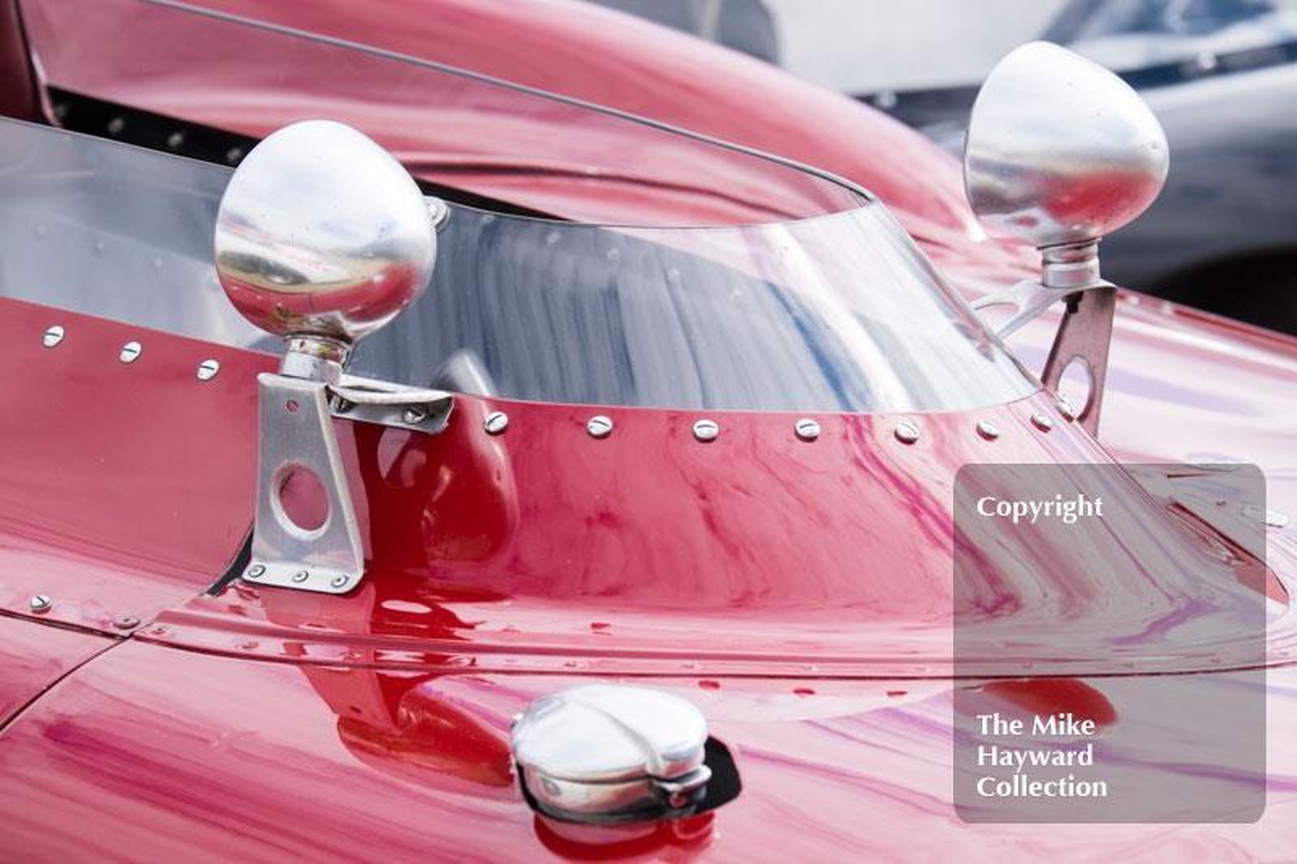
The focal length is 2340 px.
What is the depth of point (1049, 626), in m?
1.163
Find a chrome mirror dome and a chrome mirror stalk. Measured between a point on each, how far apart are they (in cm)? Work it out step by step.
Chrome mirror dome: at (323, 235), depth ≈ 109.3 cm
Chrome mirror stalk: at (321, 299), depth ≈ 110.2 cm
Gap in the image plane ≈ 2.9 cm
Depth gap = 110.2 - 109.3 = 0.9 cm
Total distance = √(gap in the image plane² + depth gap²) = √(2.9² + 0.9²) = 3.0 cm
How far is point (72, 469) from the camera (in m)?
1.285
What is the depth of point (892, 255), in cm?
134.1
